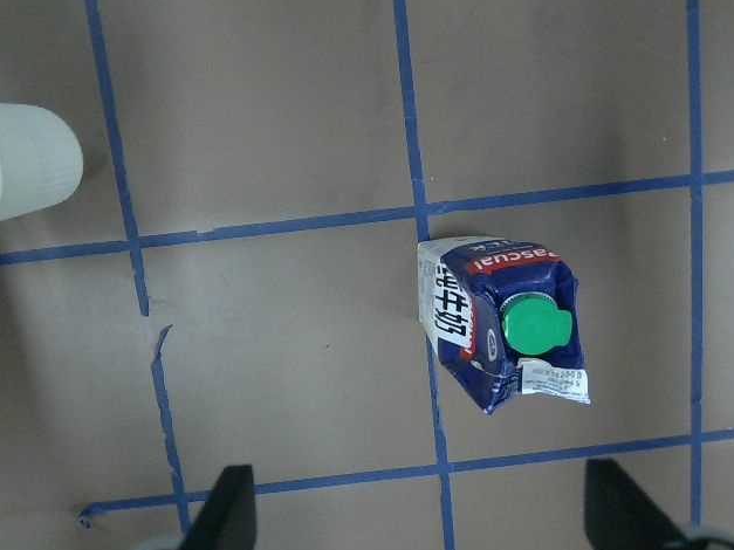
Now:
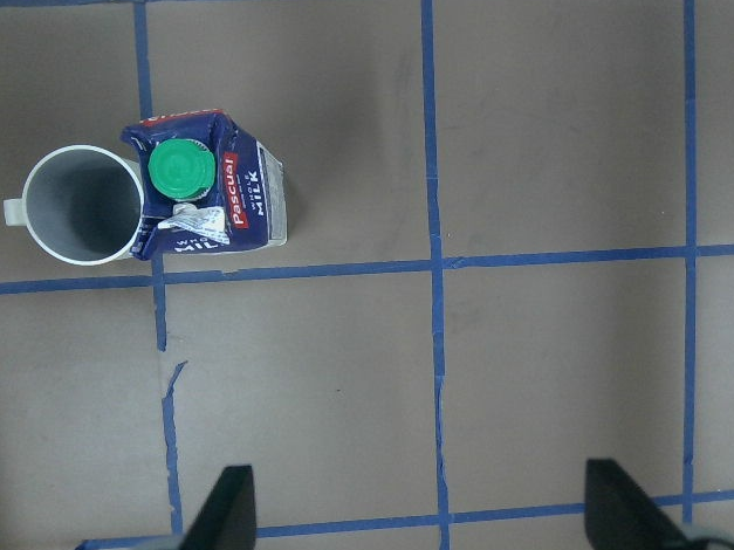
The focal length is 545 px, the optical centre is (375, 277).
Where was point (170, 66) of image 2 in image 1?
[122, 15]
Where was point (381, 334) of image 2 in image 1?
[367, 286]
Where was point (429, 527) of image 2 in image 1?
[428, 476]
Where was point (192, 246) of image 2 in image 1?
moved
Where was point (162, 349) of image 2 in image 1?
[145, 314]
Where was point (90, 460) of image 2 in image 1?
[87, 427]
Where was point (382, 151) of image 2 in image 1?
[354, 92]
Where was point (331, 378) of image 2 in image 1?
[319, 334]
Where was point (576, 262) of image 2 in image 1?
[570, 199]
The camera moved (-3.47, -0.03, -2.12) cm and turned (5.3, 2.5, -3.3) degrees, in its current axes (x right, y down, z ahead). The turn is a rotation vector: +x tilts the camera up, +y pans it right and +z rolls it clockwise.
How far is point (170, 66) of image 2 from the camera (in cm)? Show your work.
Match in image 1: (122, 15)
Lens distortion: small
With the camera's turn undone = (122, 15) rotated by (-5.3, -2.5, 3.3) degrees = (117, 56)
Parallax in x = 117 - 170 = -53 px
Pixels from centre = 117 - 375 = -258 px
Depth = (focal length * move right - pixels from centre * move ahead) / parallax = (545 * (-3.47) - (-258) * (-2.12)) / (-53) = (-1891.15 - 546.96) / (-53) = -2438.11 / (-53) = 46.0 cm
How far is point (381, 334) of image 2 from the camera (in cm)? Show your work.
Match in image 1: (367, 286)
Lens distortion: small
With the camera's turn undone = (367, 286) rotated by (-5.3, -2.5, 3.3) degrees = (341, 336)
Parallax in x = 341 - 381 = -40 px
Pixels from centre = 341 - 375 = -34 px
Depth = (focal length * move right - pixels from centre * move ahead) / parallax = (545 * (-3.47) - (-34) * (-2.12)) / (-40) = (-1891.15 - 72.08) / (-40) = -1963.23 / (-40) = 49.1 cm
